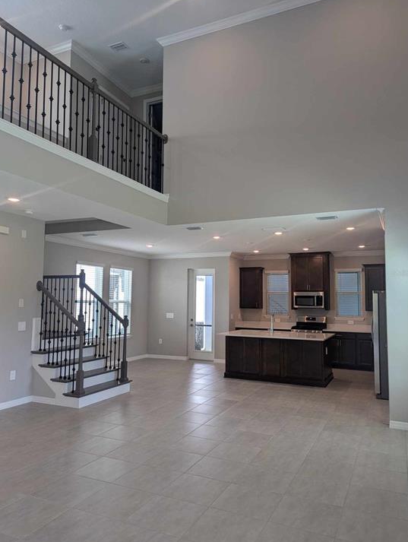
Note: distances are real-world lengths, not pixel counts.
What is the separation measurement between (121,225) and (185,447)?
359 centimetres

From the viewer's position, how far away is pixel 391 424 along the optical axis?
15.5ft

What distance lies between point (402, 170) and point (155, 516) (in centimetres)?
457

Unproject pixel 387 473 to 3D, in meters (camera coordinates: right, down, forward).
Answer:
(1.61, 1.79, 3.47)

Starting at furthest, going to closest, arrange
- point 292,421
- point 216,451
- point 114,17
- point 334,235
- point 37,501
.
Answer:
point 334,235 → point 114,17 → point 292,421 → point 216,451 → point 37,501

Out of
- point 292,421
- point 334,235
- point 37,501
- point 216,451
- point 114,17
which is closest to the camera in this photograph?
point 37,501

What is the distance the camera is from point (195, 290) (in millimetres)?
9992

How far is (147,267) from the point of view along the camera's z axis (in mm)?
10420

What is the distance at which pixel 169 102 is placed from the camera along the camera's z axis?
6.41 m

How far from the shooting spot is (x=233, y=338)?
7630mm

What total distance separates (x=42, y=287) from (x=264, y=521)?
15.1 feet

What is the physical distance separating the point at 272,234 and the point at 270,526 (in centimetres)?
500

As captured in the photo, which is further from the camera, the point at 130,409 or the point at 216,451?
the point at 130,409

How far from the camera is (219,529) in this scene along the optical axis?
8.51ft

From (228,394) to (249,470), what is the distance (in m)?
2.81

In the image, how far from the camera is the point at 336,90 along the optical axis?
525 cm

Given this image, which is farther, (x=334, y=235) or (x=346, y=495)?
(x=334, y=235)

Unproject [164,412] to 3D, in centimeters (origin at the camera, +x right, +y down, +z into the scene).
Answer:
(-53, 190, 531)

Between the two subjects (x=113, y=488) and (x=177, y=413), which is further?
(x=177, y=413)

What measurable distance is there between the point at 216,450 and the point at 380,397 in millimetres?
3349

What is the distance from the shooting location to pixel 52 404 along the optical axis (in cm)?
569

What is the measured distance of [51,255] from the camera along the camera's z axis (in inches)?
292

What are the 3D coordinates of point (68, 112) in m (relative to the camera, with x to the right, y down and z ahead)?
(-2.28, -2.66, 6.67)
